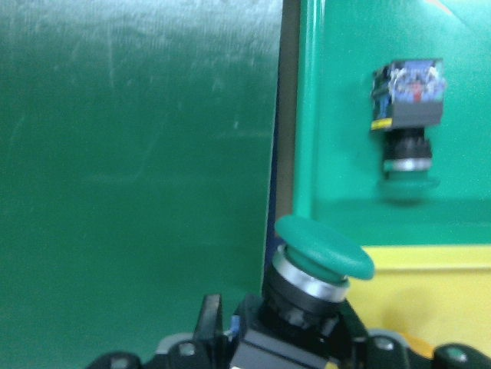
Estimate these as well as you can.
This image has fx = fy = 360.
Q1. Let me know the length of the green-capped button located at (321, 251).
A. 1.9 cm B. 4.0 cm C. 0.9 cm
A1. B

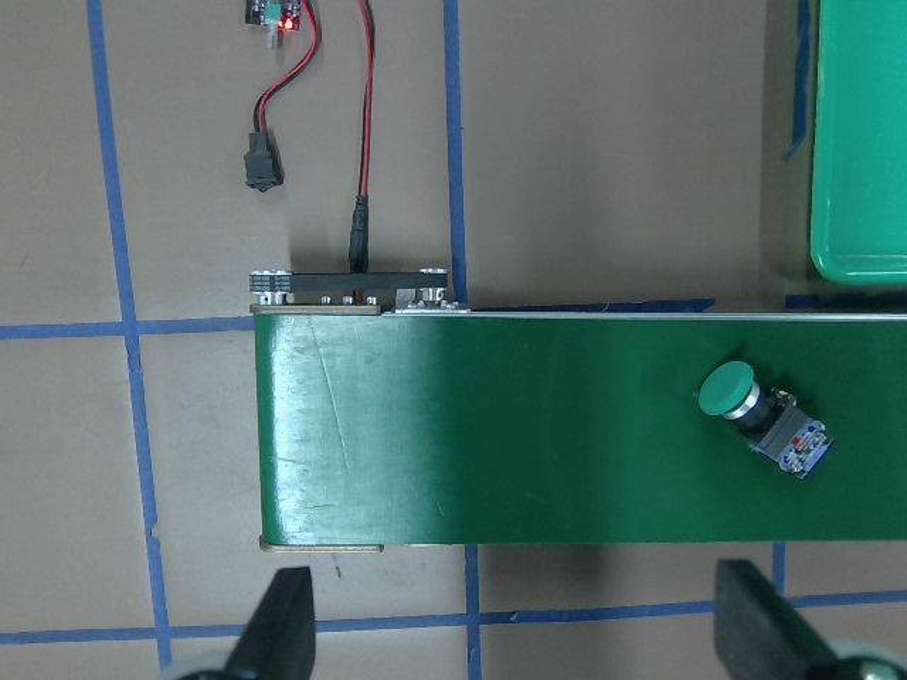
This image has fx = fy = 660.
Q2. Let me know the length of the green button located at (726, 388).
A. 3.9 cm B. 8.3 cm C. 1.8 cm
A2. A

